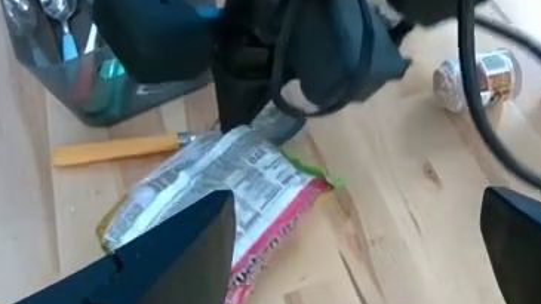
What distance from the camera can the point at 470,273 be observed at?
0.30 meters

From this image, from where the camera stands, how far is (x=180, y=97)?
0.40 meters

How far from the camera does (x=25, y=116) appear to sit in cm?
40.7

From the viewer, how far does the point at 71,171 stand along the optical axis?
1.228 feet

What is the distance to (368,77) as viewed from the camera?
0.752ft

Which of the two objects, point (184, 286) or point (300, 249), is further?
point (300, 249)

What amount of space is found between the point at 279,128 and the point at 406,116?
10.1cm

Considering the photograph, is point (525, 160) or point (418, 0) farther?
point (525, 160)

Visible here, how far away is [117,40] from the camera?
232 mm

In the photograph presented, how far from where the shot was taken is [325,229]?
327mm

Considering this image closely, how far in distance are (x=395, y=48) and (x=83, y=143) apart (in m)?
0.26

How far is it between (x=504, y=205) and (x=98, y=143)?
1.083ft

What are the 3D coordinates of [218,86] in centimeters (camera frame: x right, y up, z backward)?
(-3.2, 4.1, -30.8)

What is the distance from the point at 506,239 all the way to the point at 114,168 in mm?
316

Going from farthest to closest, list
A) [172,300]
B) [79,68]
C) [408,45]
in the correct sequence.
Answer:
1. [408,45]
2. [79,68]
3. [172,300]

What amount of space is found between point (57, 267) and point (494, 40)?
1.252 ft

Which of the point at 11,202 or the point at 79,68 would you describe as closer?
the point at 79,68

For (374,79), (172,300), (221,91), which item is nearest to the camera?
(172,300)

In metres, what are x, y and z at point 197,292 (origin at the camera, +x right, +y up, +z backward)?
(-0.012, -0.024, -0.086)

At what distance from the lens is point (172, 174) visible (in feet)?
1.00

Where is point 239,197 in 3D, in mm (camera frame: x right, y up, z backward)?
(-18, -27, -294)

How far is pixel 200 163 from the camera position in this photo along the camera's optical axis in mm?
307

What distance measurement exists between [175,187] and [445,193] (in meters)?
0.18
